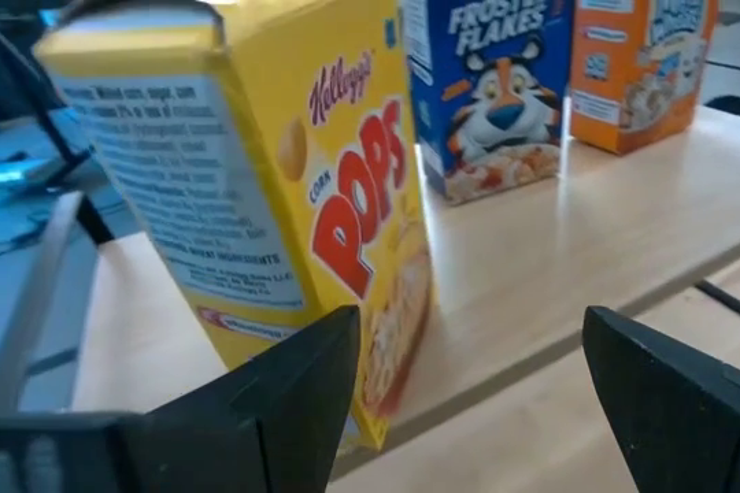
From the jaws, how far left or right is the orange cereal box located at <643, 39>, in cm? right 9.9 cm
Which way and how far, horizontally and vertically, to line the fingers up with the blue box located at <487, 47>, in cm? right 1.3 cm, then up 7.4 cm
From the jaws, how far left or right is the yellow cereal box located at <235, 96>, in cm? left 4.4 cm
Find the depth of the blue box located at <487, 47>. Give it in cm. 20.5 cm
How much further along its pointing direction must the tool tip go to reach the level of the orange cereal box located at <643, 39>, in cm? 16.2 cm
In this picture, how far from the camera is the yellow cereal box located at <235, 96>, in cm? 7.4 cm
